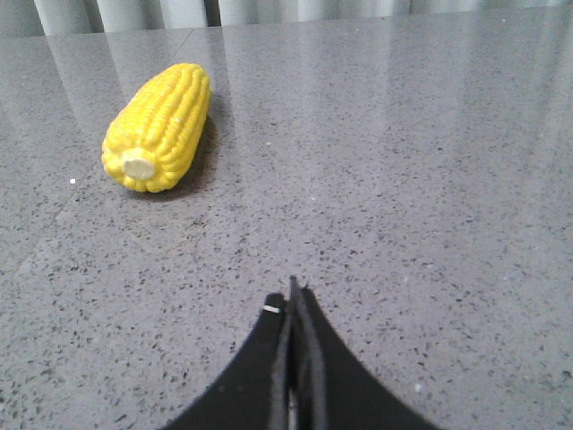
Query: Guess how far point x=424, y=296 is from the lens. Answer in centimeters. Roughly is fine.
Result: 19
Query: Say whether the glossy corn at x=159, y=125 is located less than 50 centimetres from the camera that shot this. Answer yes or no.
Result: Yes.
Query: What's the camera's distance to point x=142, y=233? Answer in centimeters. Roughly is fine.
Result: 24
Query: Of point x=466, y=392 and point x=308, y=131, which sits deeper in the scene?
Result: point x=308, y=131
